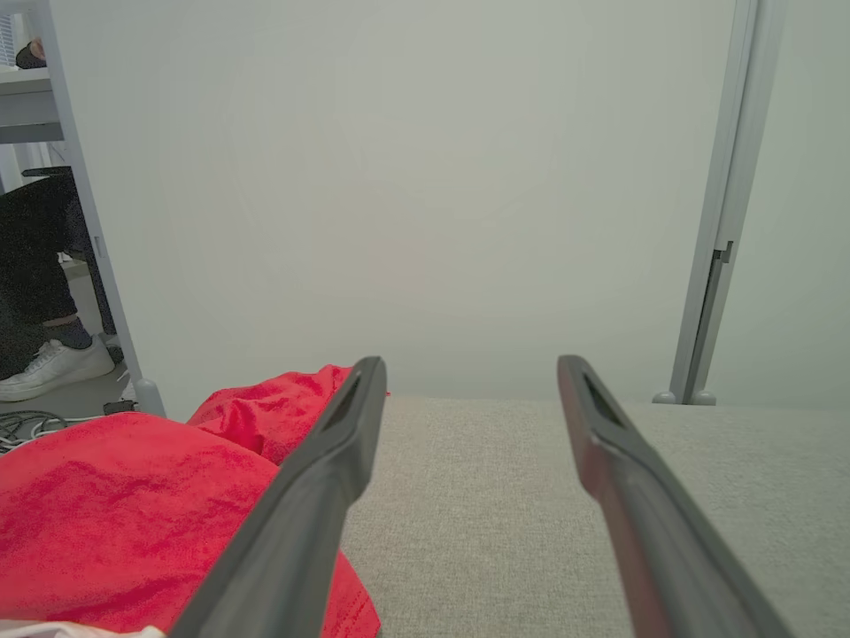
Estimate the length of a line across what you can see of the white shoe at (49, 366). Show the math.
Actual size ≈ 12.6 cm
Edge pixels: (42, 345), (56, 387)
Size in the image = √((56 − 42)² + (387 − 345)²) = 44 px
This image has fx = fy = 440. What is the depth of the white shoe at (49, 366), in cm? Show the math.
Distance = focal length × actual size ÷ size in the image = 440 × 12.6 ÷ 44 = 126.0 cm
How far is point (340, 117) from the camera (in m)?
0.603
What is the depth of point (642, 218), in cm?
64.3
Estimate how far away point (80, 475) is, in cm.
24.2
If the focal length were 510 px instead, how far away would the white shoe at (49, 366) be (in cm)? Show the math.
Distance = focal length × actual size ÷ size in the image = 510 × 12.6 ÷ 44 = 146.0 cm
